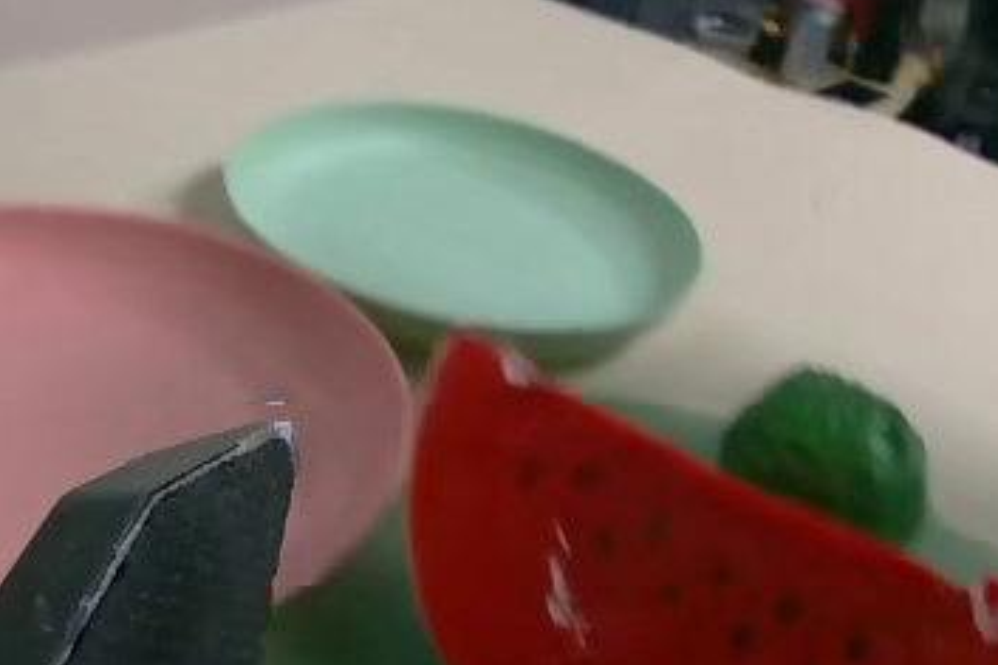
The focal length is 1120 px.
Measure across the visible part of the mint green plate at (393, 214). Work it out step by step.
Physical span: about 18.5 cm
Opposite edges: (222, 176), (694, 281)
Span in pixels = sqrt((694 - 222)^2 + (281 - 176)^2) = 484 px
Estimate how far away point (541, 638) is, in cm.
23.6
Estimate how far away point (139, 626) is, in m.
0.070
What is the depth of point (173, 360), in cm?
34.3
